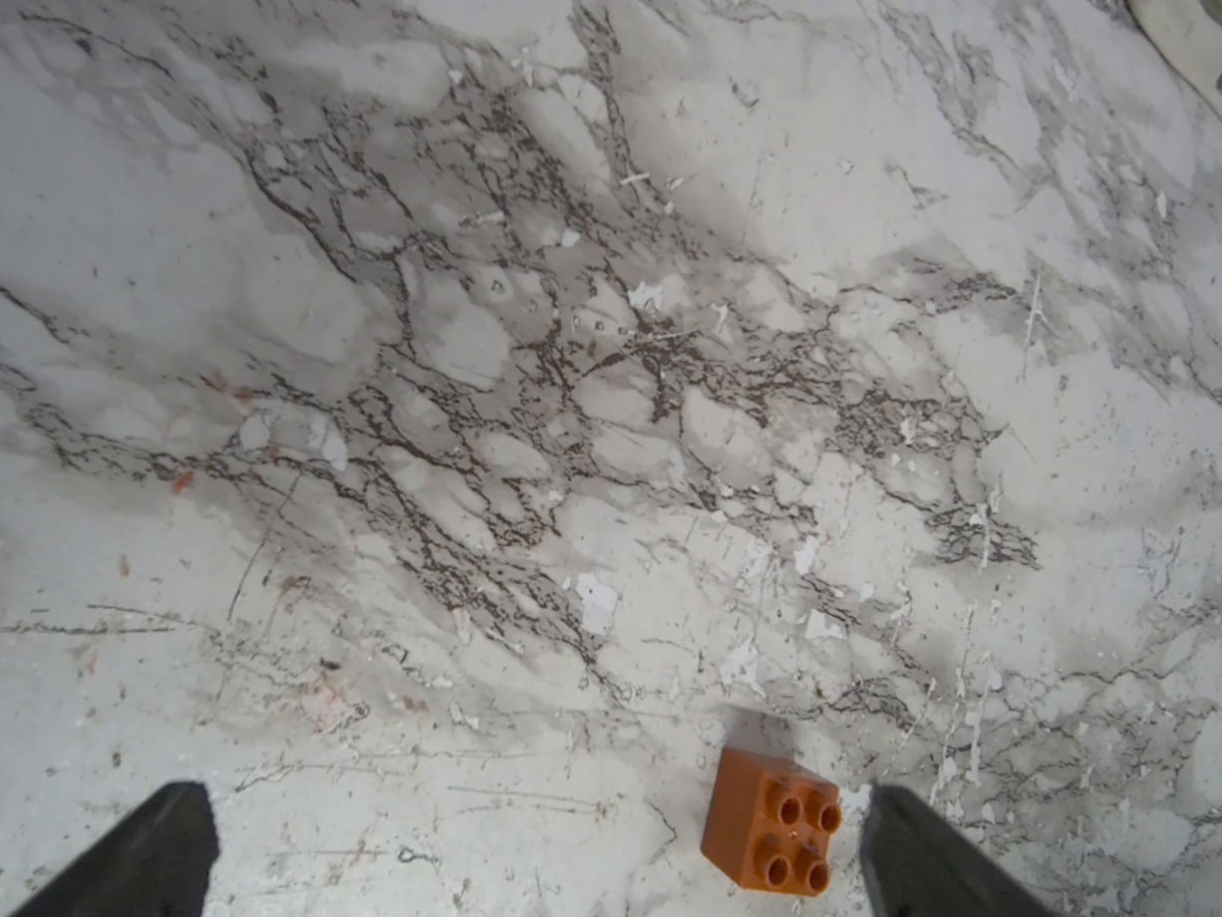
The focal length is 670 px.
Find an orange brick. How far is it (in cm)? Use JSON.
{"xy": [773, 816], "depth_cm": 19.3}
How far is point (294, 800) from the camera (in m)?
0.166
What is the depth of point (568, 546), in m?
0.196
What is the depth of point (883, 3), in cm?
25.2
